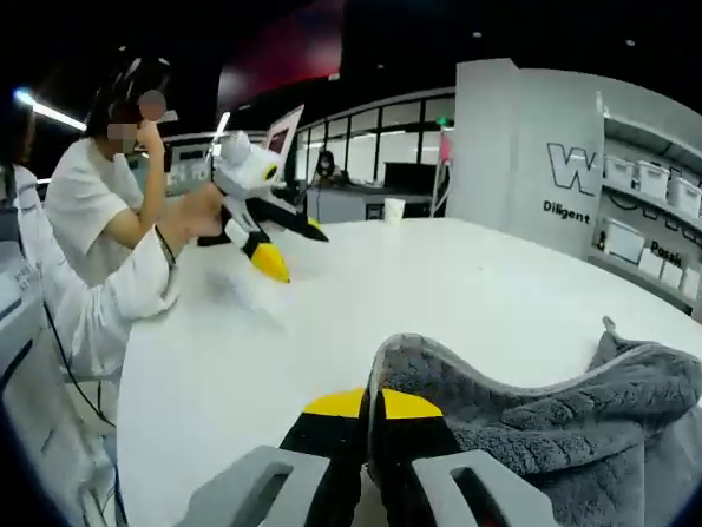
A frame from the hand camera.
sensor-to-spot at pixel (466, 327) distance = 268 mm
depth at the spot at pixel (169, 369) = 170 mm
the spot at pixel (267, 367) farther than the spot at pixel (277, 472) by = 147 mm
the spot at pixel (169, 369) to the spot at pixel (307, 131) straight line = 7286 mm
measured depth of the spot at pixel (269, 389) = 172 mm
the spot at pixel (466, 327)–the spot at pixel (227, 384) distance = 261 mm
the spot at pixel (227, 384) depth from viewpoint = 170 mm
